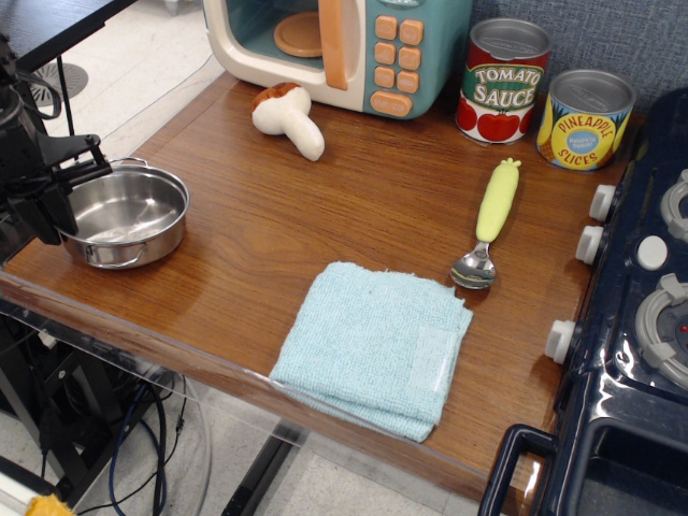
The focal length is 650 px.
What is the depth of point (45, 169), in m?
0.422
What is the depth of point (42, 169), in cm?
42.1
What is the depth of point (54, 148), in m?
0.431
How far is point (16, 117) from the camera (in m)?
0.387
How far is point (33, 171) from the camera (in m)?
0.418
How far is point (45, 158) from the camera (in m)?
0.425
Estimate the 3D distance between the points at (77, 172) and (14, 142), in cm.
4.8
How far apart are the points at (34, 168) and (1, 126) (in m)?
0.042
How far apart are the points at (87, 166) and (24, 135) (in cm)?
5.1
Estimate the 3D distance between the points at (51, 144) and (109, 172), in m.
0.040
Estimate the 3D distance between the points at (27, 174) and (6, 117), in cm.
4.5
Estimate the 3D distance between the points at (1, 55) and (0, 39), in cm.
1.6
